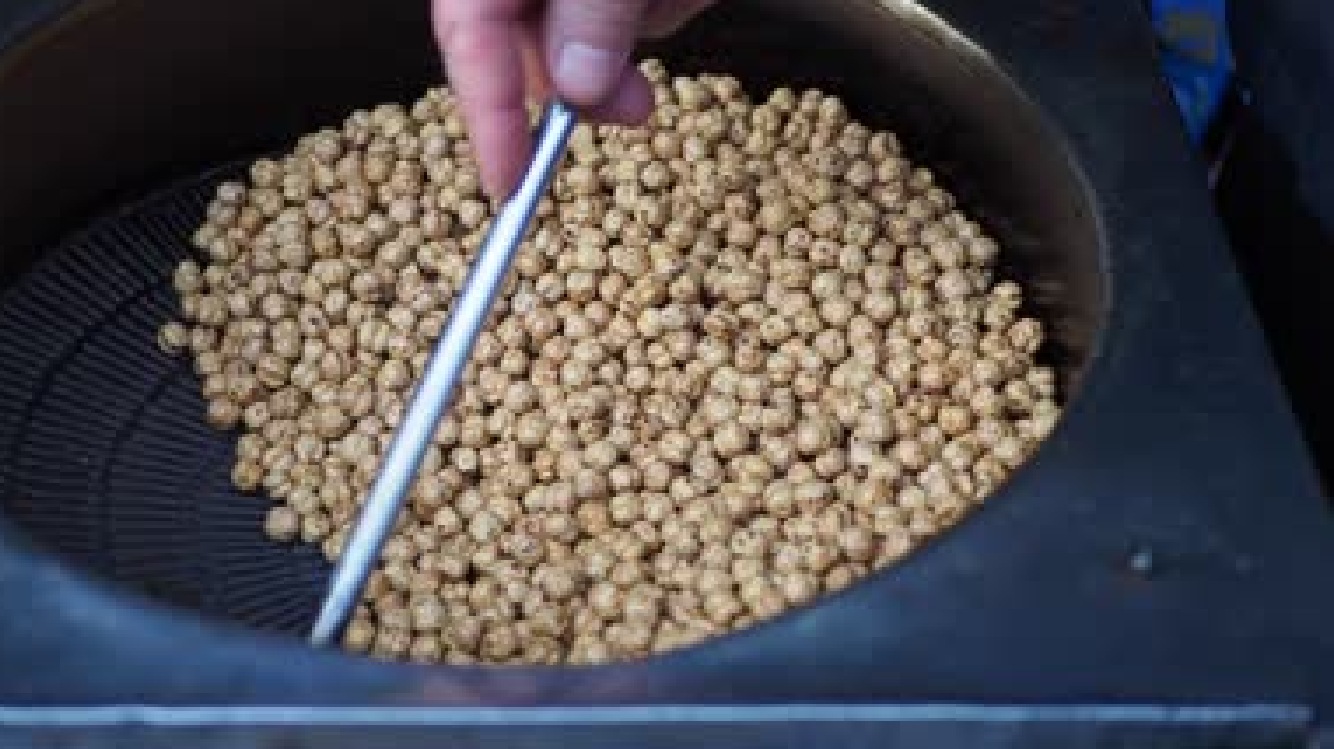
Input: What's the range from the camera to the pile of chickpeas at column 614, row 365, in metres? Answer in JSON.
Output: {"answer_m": 0.915}
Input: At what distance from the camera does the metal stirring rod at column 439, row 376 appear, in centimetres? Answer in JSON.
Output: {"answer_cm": 77.3}
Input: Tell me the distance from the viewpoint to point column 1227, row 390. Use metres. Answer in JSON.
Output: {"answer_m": 0.804}
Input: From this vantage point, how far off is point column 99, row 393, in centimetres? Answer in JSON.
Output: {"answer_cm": 93.1}
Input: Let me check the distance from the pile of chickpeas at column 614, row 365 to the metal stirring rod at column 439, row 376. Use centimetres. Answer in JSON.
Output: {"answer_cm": 15.1}
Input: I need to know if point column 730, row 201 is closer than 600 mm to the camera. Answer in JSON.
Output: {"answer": false}
